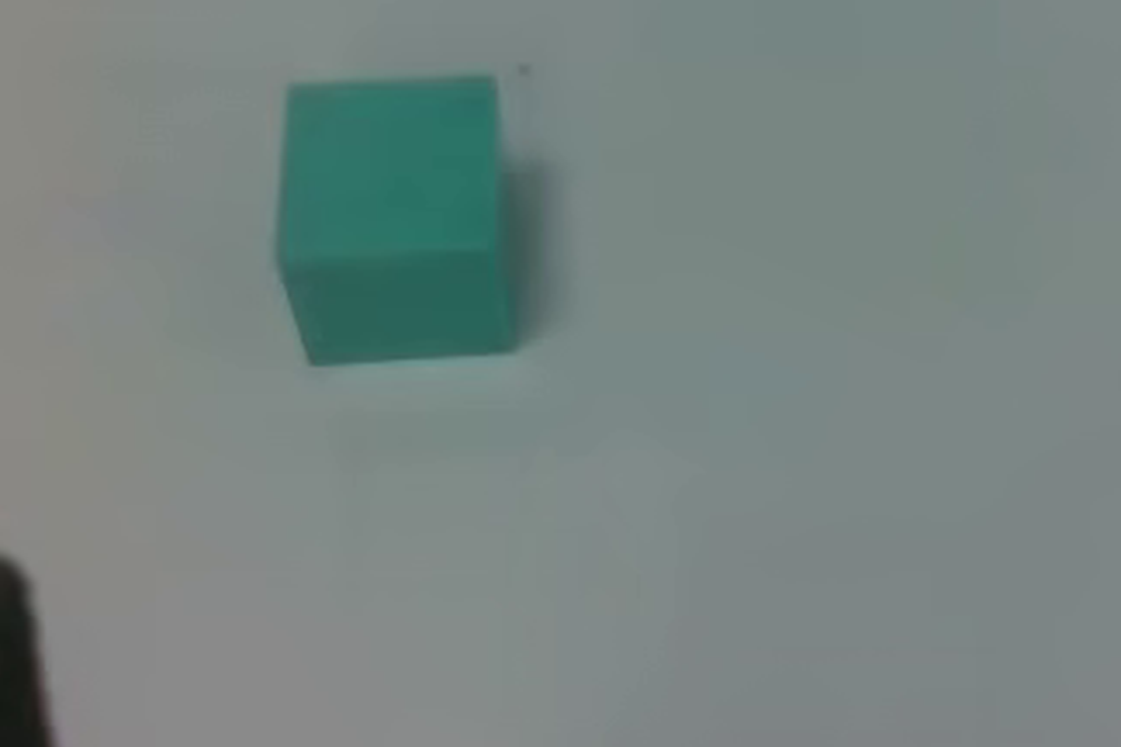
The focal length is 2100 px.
Q: is a 2 cm opening between the fingers too small for the teal-green cube at (389, 178)? (Y/N)
A: Y
Q: With the wrist camera held in place, toward which side should the teal-green cube at (389, 178) be moved to centre it horizontally in the image?
A: right
